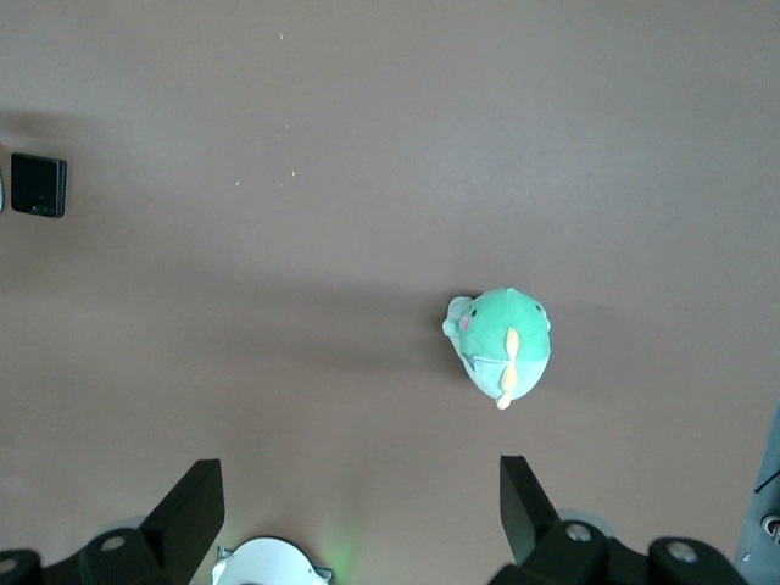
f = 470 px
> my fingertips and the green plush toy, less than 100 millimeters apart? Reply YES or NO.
NO
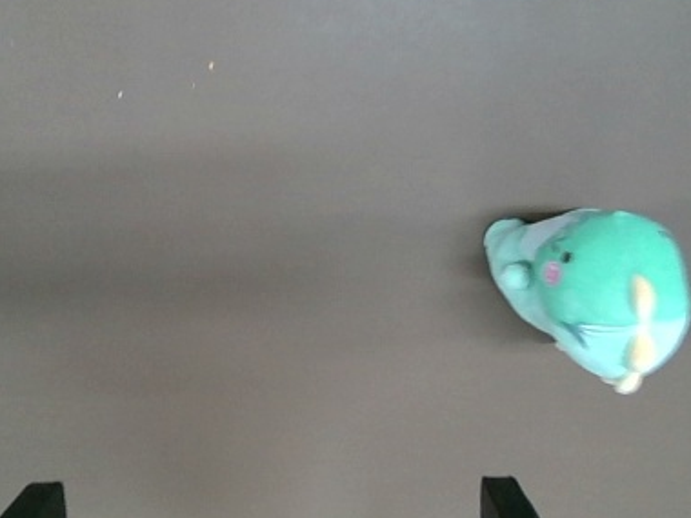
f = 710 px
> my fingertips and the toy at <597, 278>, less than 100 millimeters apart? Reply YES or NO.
NO
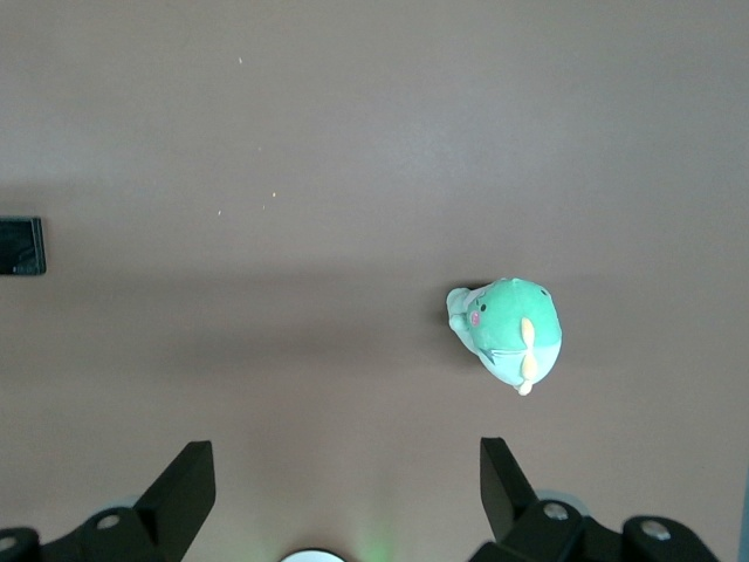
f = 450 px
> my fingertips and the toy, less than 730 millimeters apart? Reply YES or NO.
YES
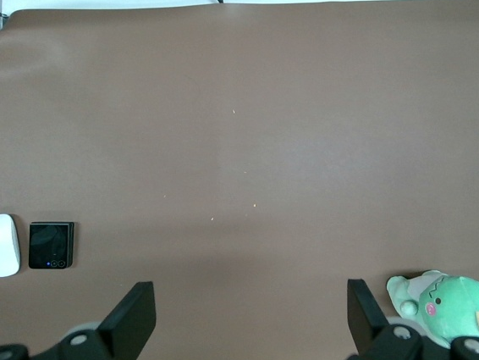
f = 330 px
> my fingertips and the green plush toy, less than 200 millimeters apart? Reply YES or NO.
NO
